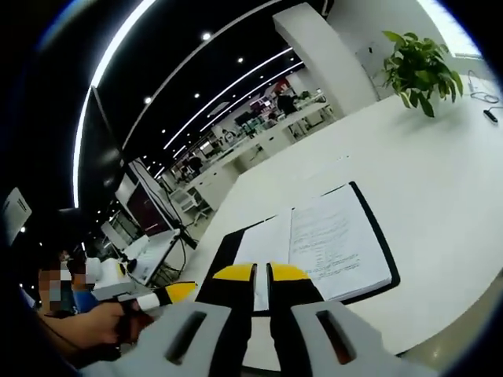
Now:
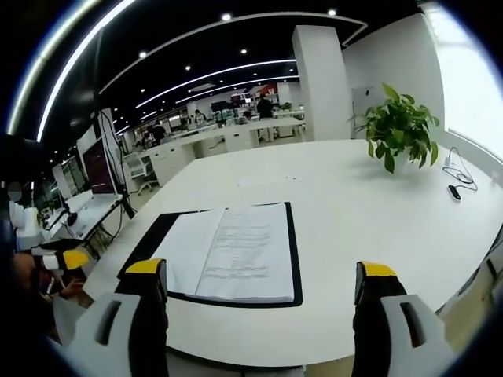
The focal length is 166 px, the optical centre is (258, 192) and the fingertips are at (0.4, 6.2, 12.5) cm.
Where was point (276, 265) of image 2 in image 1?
[364, 250]
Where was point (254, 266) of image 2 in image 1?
[342, 258]
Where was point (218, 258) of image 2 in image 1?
[300, 261]
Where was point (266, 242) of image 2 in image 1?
[345, 229]
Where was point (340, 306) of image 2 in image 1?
[441, 270]
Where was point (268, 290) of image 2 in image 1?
[364, 278]
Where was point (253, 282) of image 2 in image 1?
[346, 275]
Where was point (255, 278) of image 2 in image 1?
[346, 270]
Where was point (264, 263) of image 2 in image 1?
[351, 251]
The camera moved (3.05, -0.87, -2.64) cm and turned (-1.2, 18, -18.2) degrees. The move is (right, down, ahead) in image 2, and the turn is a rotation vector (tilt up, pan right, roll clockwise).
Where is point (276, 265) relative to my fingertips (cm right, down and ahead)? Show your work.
In image 1: (364, 250)
Lens distortion: too large to triangulate
Estimated depth ≈ 30.0 cm
Right of the camera ≈ 3.5 cm
Down from the camera ≈ 14.3 cm
From the fingertips = (right, down, depth) - fingertips = (3.5, 14.3, 30.0) - (0.4, 6.2, 12.5) = (3.1, 8.1, 17.5) cm
Between the fingers? no
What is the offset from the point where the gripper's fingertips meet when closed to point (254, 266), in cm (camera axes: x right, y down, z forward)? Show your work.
In image 1: (342, 258)
Lens distortion: too large to triangulate
Estimated depth ≈ 30.7 cm
Right of the camera ≈ -0.8 cm
Down from the camera ≈ 14.7 cm
From the fingertips = (right, down, depth) - fingertips = (-0.8, 14.7, 30.7) - (0.4, 6.2, 12.5) = (-1.2, 8.5, 18.2) cm
Between the fingers? no
